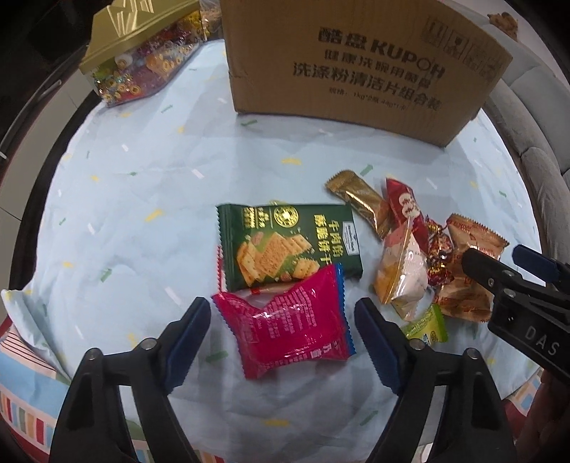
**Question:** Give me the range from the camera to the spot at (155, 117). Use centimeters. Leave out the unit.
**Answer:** 18.6

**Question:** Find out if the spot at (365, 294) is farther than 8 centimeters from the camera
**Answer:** yes

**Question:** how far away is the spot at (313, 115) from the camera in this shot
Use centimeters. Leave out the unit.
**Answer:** 17.8

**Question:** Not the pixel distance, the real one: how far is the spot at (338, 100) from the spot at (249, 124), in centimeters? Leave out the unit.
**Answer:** 8.3

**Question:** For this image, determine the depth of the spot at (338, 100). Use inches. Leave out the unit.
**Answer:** 6.2

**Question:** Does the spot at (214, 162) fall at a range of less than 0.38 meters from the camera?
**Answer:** yes

